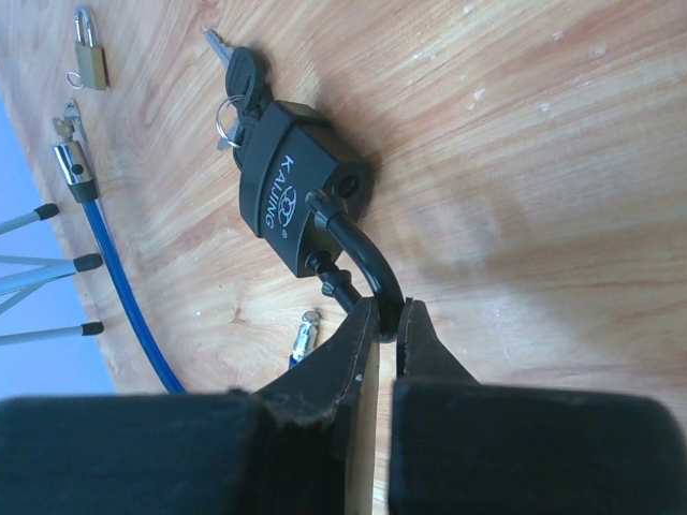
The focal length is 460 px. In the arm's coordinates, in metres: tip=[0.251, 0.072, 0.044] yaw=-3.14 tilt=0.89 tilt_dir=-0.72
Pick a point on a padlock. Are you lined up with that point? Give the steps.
Padlock: pixel (90, 53)
Spot straight below the gripper: (446, 282)
Error right in the picture ≈ -0.334 m
Error up in the picture ≈ 0.098 m
Picture right, in the arm's axes = (cos(yaw), sin(yaw)) = (cos(-3.14), sin(-3.14)) = (-1.000, -0.002)
Picture up, in the arm's axes = (-sin(yaw), cos(yaw)) = (0.002, -1.000)
Move = error right × picture right + error up × picture up = -0.334 × (-1.000, -0.002) + 0.098 × (0.002, -1.000) = (0.334, -0.097) m
Target = tip + move = (0.251, 0.072) + (0.334, -0.097) = (0.585, -0.025) m
Length of the move = √(0.334² + (-0.097)²) = 0.348 m
Lined up (within 0.02 m)? 0.348 ≥ 0.02, so no
